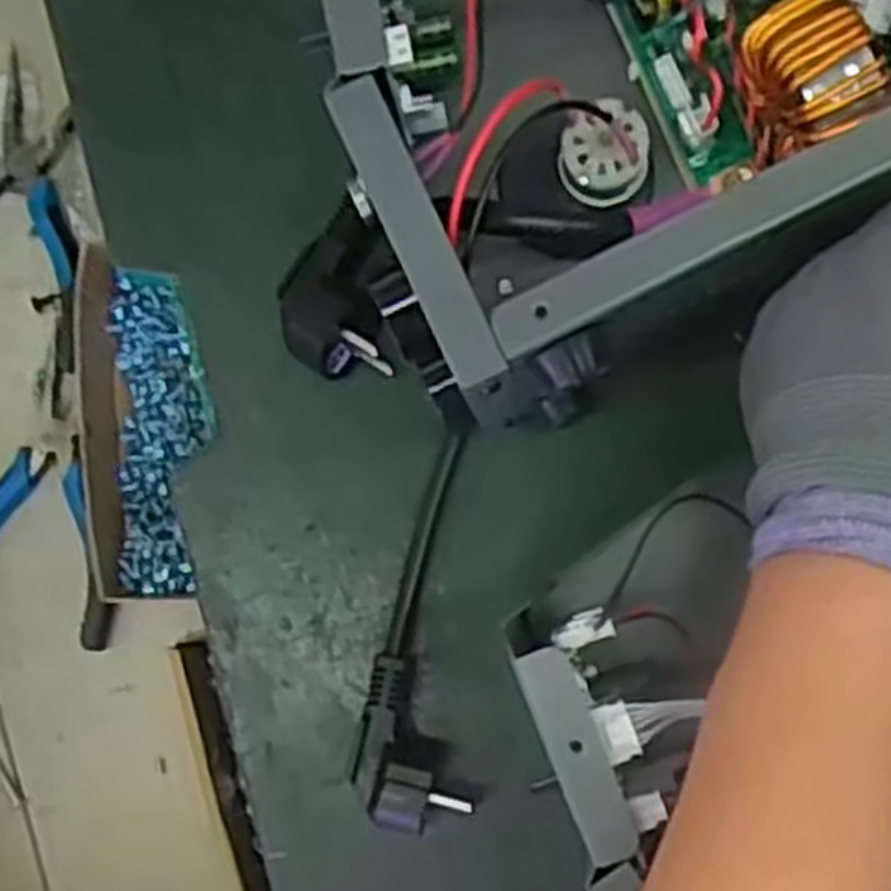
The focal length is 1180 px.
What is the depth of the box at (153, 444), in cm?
57.7
